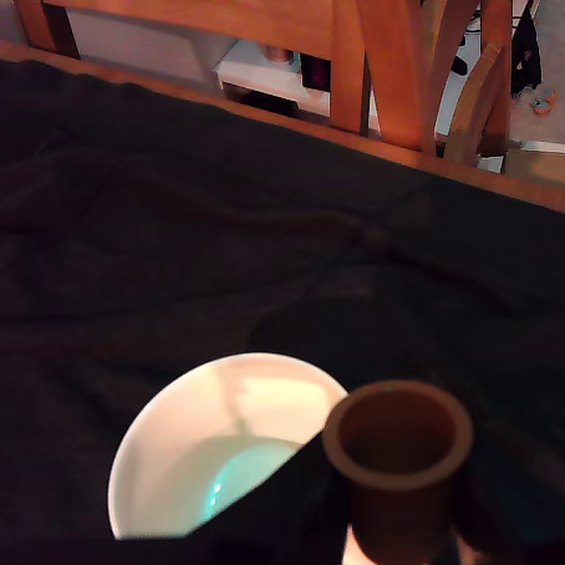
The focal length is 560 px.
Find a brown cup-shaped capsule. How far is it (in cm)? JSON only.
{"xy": [398, 436], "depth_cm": 11.2}
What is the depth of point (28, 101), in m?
0.417
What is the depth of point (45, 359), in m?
0.296
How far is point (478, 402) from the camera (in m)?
0.284
